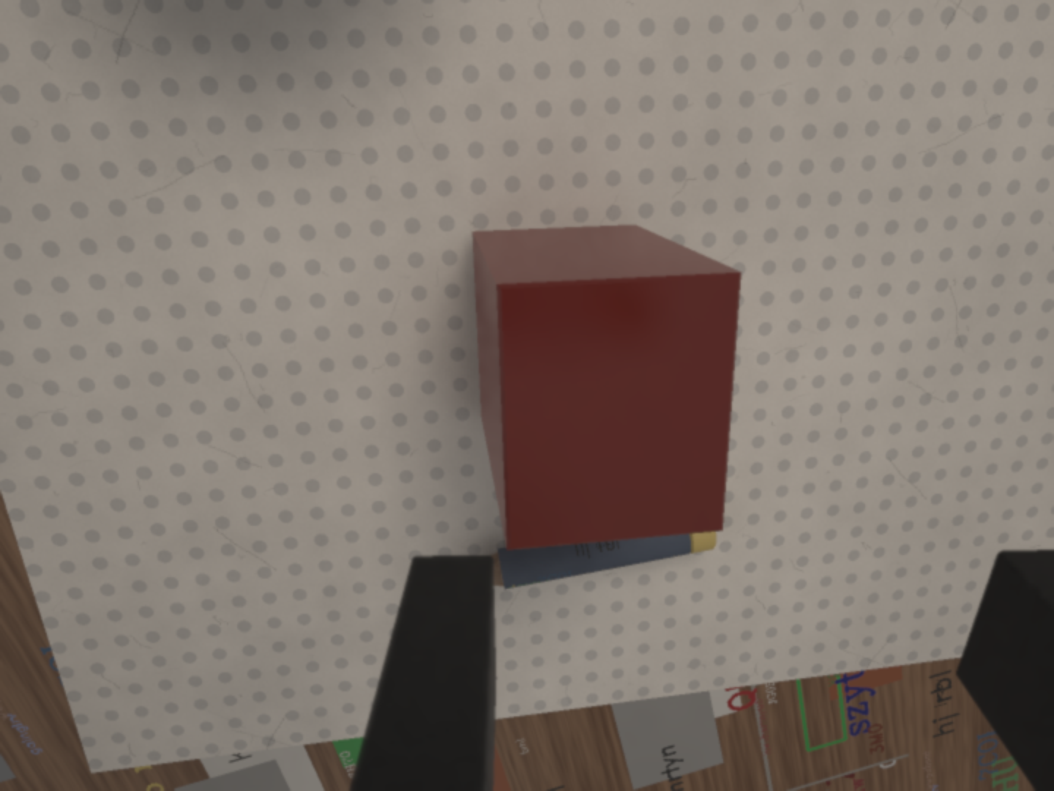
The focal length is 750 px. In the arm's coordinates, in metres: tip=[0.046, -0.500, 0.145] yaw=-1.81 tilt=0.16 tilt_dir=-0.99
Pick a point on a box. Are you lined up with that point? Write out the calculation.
Box: pixel (603, 383)
Going straight down, the gripper lands at: (596, 399)
Gap right in the image: about 0.001 m
Gap up in the image: about 0.003 m
Image right, in the arm's axes = (cos(yaw), sin(yaw)) = (cos(-1.81), sin(-1.81)) = (-0.237, -0.972)
Image up, in the arm's axes = (-sin(yaw), cos(yaw)) = (0.972, -0.237)
Move = gap right * image right + gap up * image up = 0.001 * (-0.237, -0.972) + 0.003 * (0.972, -0.237) = (0.003, -0.002) m
New position = tip + move = (0.046, -0.500) + (0.003, -0.002) = (0.049, -0.502) m
Length of the move = sqrt(0.003^2 + (-0.002)^2) = 0.004 m
Lined up (within 0.02 m)? 0.004 < 0.02, so yes
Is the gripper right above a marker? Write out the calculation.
Marker: pixel (590, 557)
Going straight down, the gripper lands at: (596, 399)
Gap right in the image: about 0.016 m
Gap up in the image: about -0.084 m
Image right, in the arm's axes = (cos(yaw), sin(yaw)) = (cos(-1.81), sin(-1.81)) = (-0.237, -0.972)
Image up, in the arm's axes = (-sin(yaw), cos(yaw)) = (0.972, -0.237)
Move = gap right * image right + gap up * image up = 0.016 * (-0.237, -0.972) + (-0.084) * (0.972, -0.237) = (-0.085, 0.004) m
New position = tip + move = (0.046, -0.500) + (-0.085, 0.004) = (-0.039, -0.496) m
Length of the move = sqrt((-0.085)^2 + 0.004^2) = 0.085 m
Lined up (within 0.02 m)? 0.085 >= 0.02, so no
